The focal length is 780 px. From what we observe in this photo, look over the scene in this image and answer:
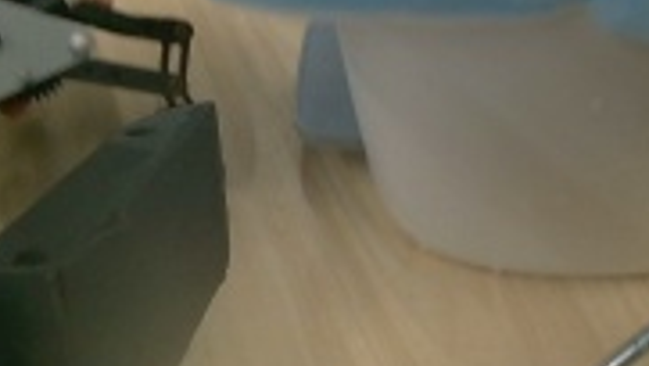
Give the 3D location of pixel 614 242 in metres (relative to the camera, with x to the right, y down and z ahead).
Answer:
(0.108, 0.022, 0.280)

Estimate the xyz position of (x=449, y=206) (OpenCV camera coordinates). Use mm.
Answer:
(46, 8, 283)

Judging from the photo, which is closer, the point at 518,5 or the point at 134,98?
the point at 518,5

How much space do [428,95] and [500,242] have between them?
0.300 ft

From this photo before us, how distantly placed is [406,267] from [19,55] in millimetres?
162

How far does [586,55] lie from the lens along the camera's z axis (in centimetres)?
18.5

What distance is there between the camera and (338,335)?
31.4 centimetres

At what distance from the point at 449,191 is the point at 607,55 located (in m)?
0.10

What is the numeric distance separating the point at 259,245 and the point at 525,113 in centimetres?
15.3

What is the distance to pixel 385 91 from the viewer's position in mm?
239

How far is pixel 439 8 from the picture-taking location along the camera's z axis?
15.3 centimetres

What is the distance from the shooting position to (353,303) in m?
0.32

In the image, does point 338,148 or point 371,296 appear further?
point 338,148

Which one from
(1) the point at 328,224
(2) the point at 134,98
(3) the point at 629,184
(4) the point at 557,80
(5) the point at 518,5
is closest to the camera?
(5) the point at 518,5

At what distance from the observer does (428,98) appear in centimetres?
22.8

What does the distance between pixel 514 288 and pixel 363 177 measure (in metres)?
0.08

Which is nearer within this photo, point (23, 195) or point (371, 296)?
point (371, 296)

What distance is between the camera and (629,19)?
0.14 metres

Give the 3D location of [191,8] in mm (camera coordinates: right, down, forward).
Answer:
(-67, -90, 410)

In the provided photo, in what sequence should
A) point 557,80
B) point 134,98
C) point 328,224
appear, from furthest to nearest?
point 134,98 → point 328,224 → point 557,80

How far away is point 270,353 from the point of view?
315mm

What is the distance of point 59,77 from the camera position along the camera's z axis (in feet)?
0.93

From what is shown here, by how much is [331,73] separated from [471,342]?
12.6cm
